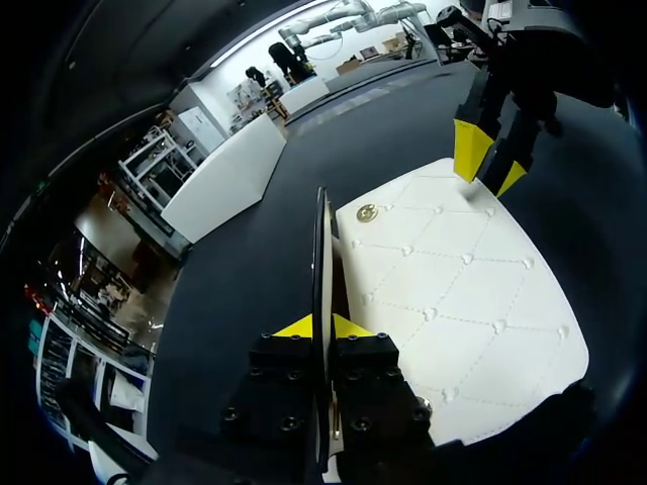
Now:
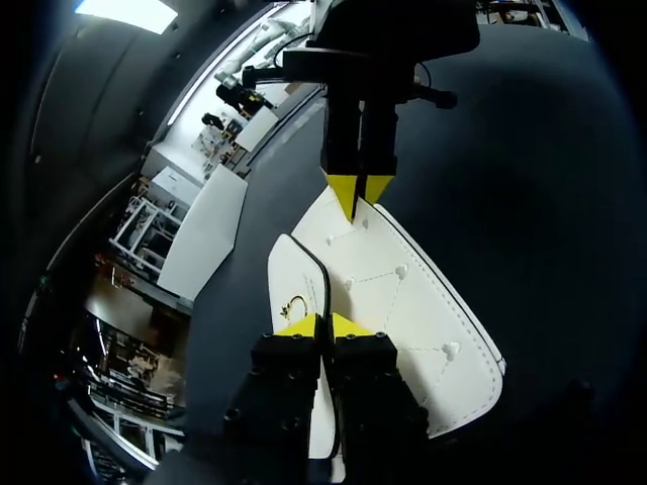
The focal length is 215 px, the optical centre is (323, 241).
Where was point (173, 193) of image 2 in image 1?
[195, 134]
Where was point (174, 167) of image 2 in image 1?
[203, 109]
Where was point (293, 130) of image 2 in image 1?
[349, 106]
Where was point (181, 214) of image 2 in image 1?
[196, 156]
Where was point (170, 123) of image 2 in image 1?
[213, 66]
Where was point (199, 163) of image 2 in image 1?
[229, 112]
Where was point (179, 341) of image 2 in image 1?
[159, 279]
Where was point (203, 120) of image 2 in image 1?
[247, 73]
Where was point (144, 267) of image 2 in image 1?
[144, 197]
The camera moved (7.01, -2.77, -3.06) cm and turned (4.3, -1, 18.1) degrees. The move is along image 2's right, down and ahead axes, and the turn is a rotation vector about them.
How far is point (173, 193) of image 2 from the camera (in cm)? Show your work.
Same point in image 1: (195, 134)
Lens distortion: too large to triangulate
Depth by eye ≈ 385.2 cm
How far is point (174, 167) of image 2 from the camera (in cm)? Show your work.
Same point in image 1: (203, 109)
Lens distortion: too large to triangulate
Depth by eye ≈ 427.5 cm
